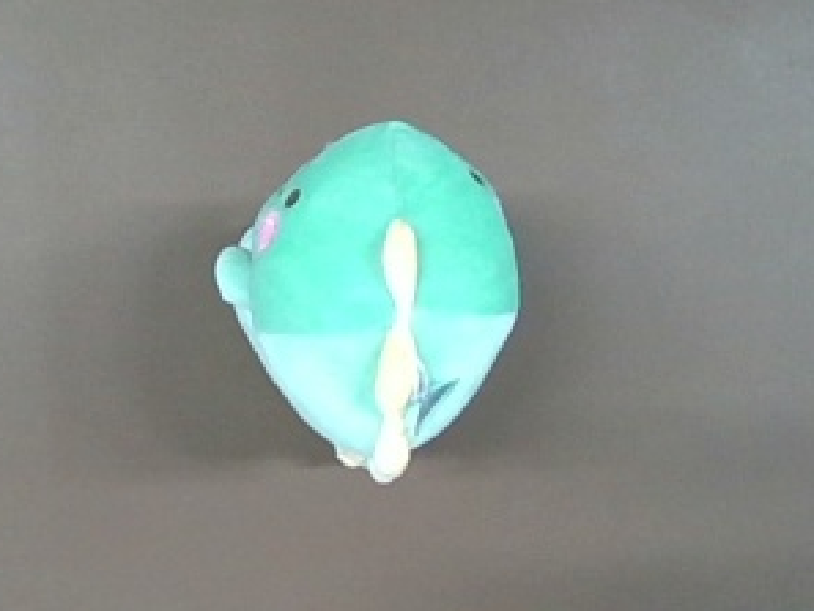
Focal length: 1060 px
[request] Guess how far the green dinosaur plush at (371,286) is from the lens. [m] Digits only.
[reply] 0.375
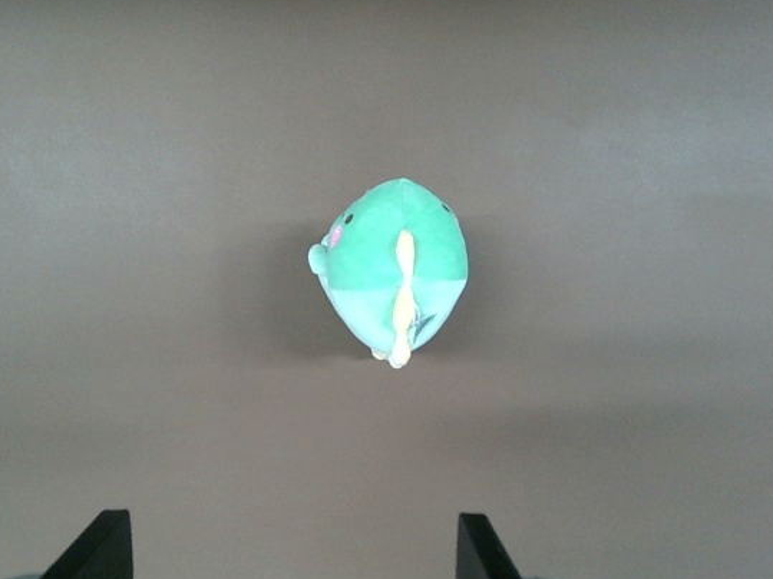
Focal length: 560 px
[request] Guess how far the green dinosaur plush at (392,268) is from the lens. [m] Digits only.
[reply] 0.372
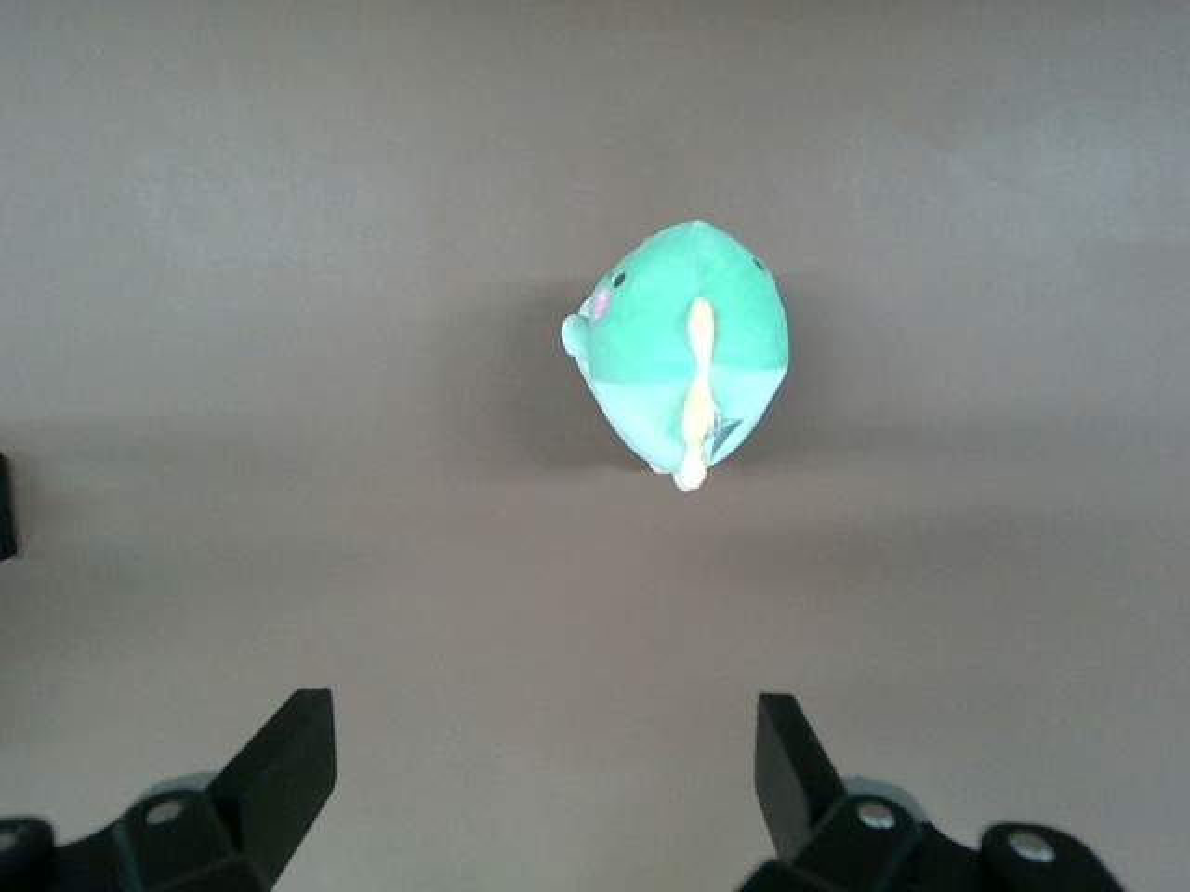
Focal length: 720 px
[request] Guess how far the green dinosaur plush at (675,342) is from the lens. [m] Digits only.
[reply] 0.336
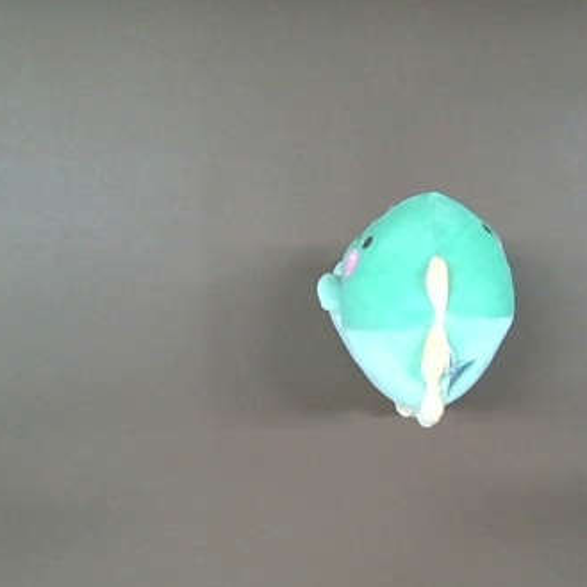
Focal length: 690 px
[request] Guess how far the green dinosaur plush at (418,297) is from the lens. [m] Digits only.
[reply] 0.376
